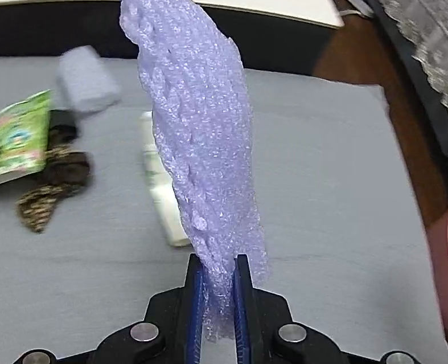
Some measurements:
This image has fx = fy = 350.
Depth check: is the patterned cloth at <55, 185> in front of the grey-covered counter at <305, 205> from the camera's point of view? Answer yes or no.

yes

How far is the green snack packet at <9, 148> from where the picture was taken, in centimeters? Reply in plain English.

About 30.3 centimeters.

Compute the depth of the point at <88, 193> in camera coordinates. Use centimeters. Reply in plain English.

34.3 centimeters or so.

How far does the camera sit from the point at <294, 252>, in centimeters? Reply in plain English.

35.4 centimeters or so.

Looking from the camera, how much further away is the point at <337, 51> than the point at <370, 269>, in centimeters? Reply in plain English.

The gap is 68.4 centimeters.

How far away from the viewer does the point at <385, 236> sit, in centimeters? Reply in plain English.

Around 38.3 centimeters.

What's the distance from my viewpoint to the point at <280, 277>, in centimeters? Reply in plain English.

I'd say 33.8 centimeters.

